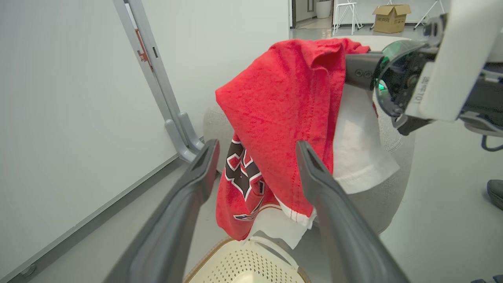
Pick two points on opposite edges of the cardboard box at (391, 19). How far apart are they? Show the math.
True size ~ 36.0 cm
Edges: (375, 19), (405, 19)
Size in the image = 405 - 375 = 30 px
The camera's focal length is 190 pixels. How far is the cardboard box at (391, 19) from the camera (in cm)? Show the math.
Distance from the camera = focal length * true size / size in the image = 190 * 36.0 / 30 = 228.0 cm
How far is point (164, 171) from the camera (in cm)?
86.9
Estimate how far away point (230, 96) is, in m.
0.160
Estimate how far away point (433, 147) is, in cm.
76.8
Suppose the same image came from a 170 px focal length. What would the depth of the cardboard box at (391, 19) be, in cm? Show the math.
Distance from the camera = focal length * true size / size in the image = 170 * 36.0 / 30 = 204.0 cm
